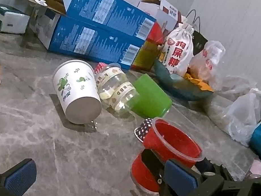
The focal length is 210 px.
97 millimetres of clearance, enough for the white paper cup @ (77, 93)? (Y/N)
Y
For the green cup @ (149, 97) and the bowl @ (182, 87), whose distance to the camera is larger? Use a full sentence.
In terms of distance to the camera, between the green cup @ (149, 97) and the bowl @ (182, 87) the larger belongs to the bowl.
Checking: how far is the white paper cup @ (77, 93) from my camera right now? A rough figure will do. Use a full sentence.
The camera sees the white paper cup @ (77, 93) at a depth of 28 centimetres.
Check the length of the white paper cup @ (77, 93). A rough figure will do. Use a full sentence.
Judging from the image, the white paper cup @ (77, 93) is about 10 centimetres long.
